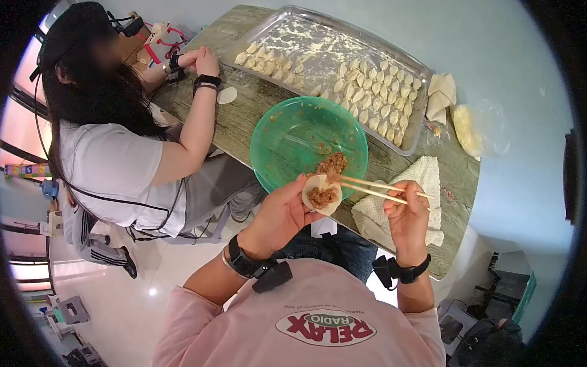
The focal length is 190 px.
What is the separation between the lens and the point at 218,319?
0.198 m

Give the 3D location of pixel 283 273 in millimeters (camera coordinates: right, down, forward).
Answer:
(-14, 132, 256)

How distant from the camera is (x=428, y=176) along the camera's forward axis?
427 millimetres

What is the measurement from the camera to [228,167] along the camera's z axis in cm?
63.1

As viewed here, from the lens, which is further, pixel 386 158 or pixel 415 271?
pixel 386 158

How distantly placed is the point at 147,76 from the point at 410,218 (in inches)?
33.29

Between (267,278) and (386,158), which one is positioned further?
(386,158)

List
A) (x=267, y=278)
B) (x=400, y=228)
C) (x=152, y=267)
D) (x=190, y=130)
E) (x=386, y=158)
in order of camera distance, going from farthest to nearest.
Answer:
(x=152, y=267) → (x=386, y=158) → (x=190, y=130) → (x=400, y=228) → (x=267, y=278)

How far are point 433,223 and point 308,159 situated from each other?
388 millimetres

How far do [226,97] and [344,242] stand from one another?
56.8 centimetres

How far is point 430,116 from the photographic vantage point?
17.19 inches

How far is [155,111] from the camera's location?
1.514 feet

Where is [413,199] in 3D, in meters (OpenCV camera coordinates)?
(0.186, 0.026, 0.251)

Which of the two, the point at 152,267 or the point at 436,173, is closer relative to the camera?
the point at 436,173

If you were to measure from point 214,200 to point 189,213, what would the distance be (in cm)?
10.2

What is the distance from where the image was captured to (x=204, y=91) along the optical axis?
1.296 feet

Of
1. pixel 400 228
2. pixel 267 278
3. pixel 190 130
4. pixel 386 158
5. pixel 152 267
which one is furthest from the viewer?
pixel 152 267

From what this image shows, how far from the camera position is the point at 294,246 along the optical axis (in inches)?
19.16

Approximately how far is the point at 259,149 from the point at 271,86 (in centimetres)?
21.5

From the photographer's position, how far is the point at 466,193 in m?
0.431

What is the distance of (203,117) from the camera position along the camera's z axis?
0.403 m

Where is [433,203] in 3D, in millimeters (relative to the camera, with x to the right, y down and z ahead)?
(384, 59, 416)

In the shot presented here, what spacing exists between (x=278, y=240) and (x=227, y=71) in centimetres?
51.0
